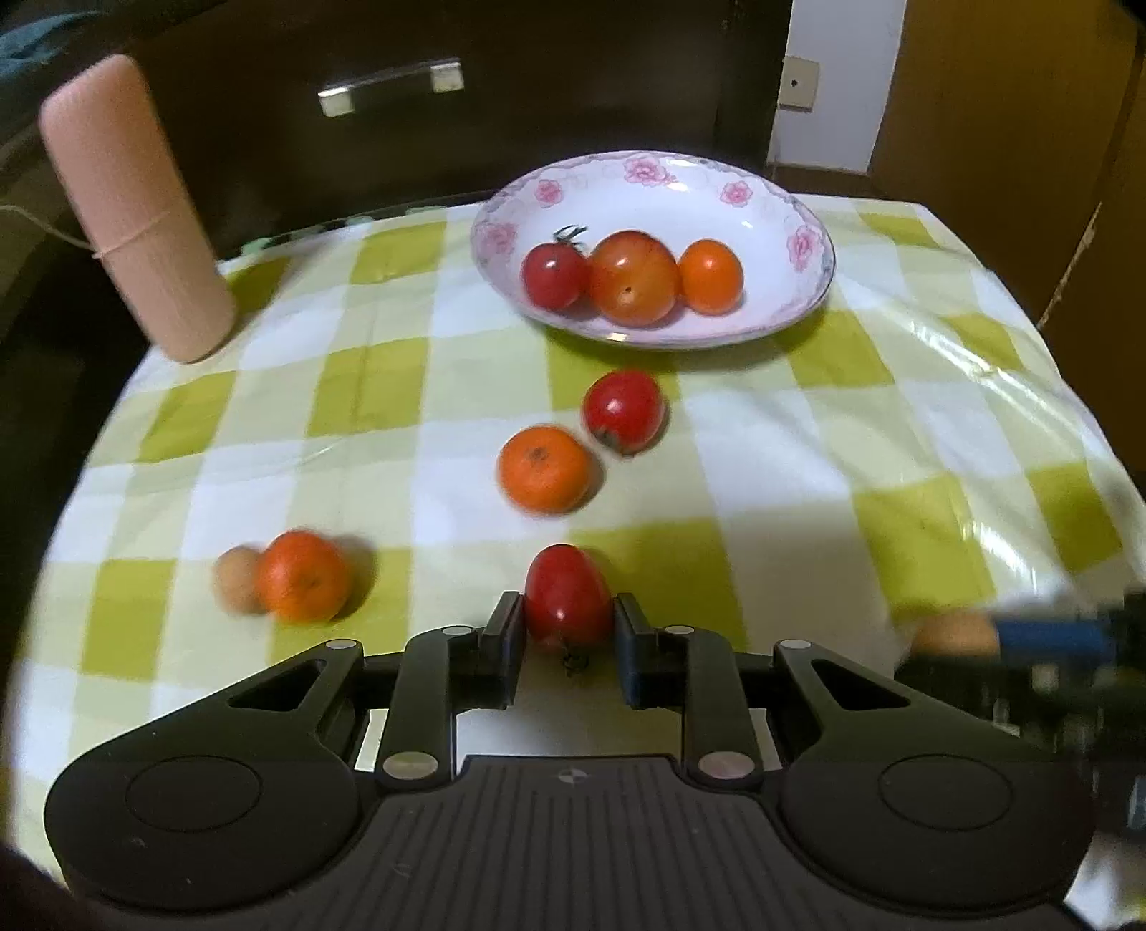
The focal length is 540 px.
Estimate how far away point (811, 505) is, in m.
0.20
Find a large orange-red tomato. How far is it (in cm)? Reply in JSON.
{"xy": [634, 278], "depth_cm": 21.8}
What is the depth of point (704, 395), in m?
0.23
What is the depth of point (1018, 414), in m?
0.21
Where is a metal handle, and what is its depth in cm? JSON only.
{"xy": [391, 87], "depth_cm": 25.4}
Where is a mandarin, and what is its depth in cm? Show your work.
Pixel: (546, 470)
Opposite edges: (510, 439), (583, 506)
Size in the image = √((583 − 510)² + (506 − 439)²) = 99 px
True size ≈ 3.5 cm
Depth = focal length × true size / size in the image = 540 × 3.5 / 99 = 19.1 cm
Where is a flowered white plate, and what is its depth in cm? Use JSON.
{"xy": [717, 194], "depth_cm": 28.9}
